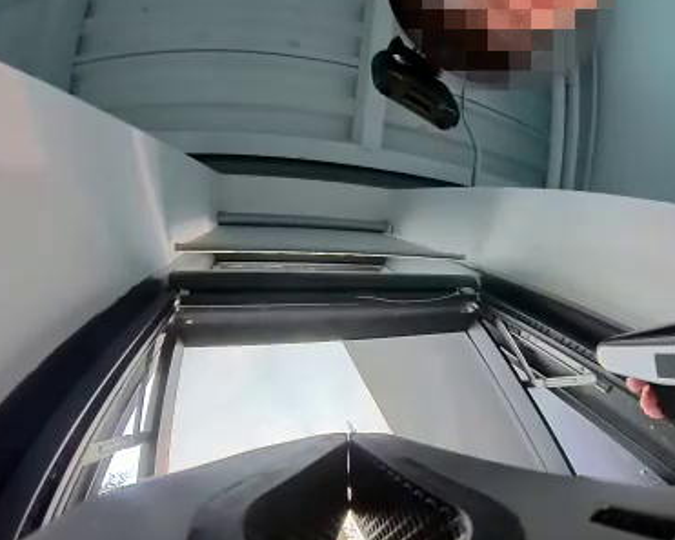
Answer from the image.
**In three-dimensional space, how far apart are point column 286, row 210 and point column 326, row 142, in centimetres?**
Close to 38.1 cm.

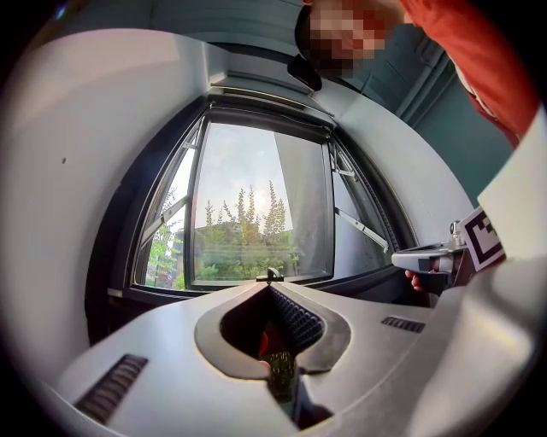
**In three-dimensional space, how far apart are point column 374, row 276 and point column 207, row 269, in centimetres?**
Close to 56.5 cm.

